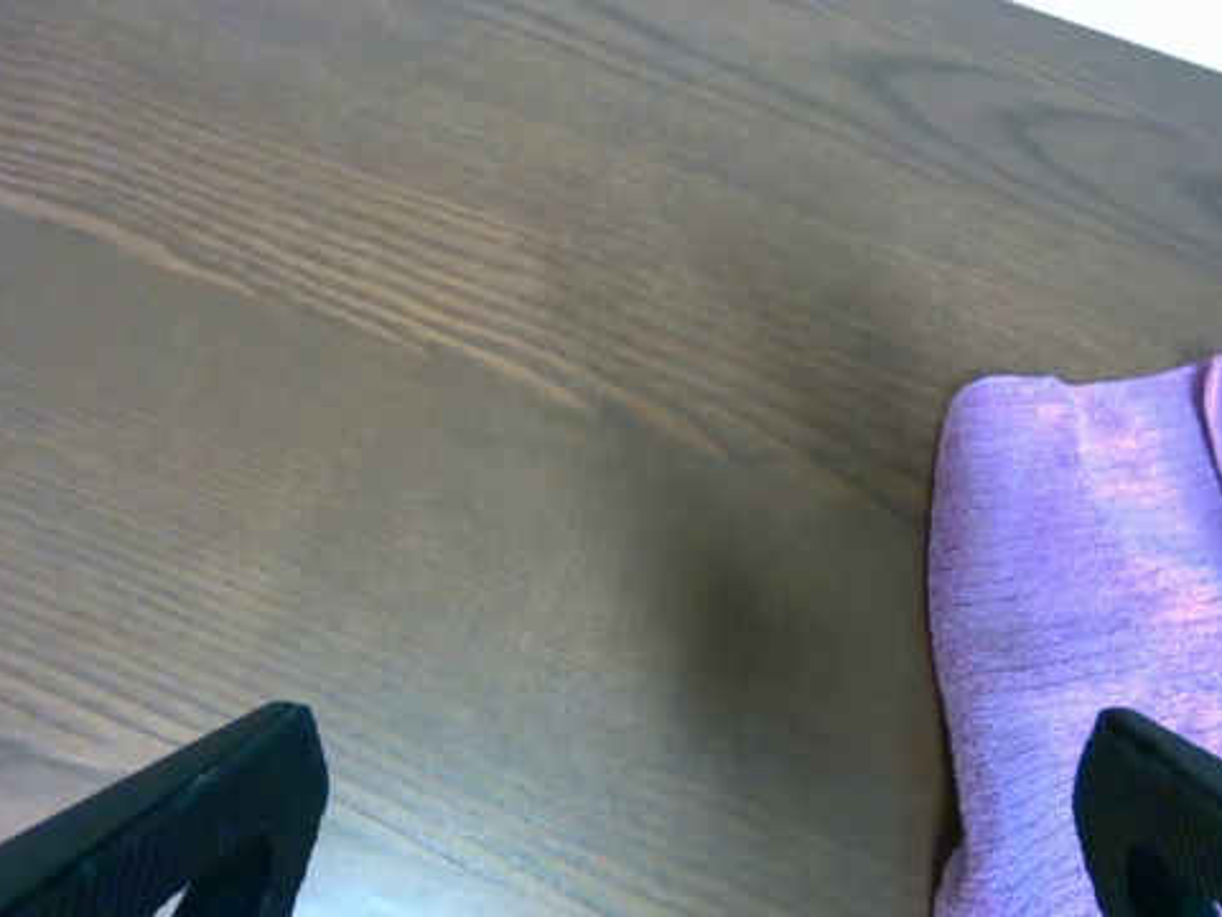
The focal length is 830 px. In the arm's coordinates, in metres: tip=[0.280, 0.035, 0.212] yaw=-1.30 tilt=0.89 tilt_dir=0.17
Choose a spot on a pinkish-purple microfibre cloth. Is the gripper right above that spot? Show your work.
Pinkish-purple microfibre cloth: at (1136, 594)
Where the gripper would land: (607, 805)
Error right in the image ≈ 0.221 m
Error up in the image ≈ 0.086 m
Image right, in the arm's axes = (cos(yaw), sin(yaw)) = (cos(-1.30), sin(-1.30)) = (0.267, -0.964)
Image up, in the arm's axes = (-sin(yaw), cos(yaw)) = (0.964, 0.267)
Move = error right × image right + error up × image up = 0.221 × (0.267, -0.964) + 0.086 × (0.964, 0.267) = (0.142, -0.190) m
Target = tip + move = (0.280, 0.035) + (0.142, -0.190) = (0.422, -0.155) m
Distance to move = √(0.142² + (-0.190)²) = 0.237 m
Lined up (within 0.02 m)? 0.237 ≥ 0.02, so no
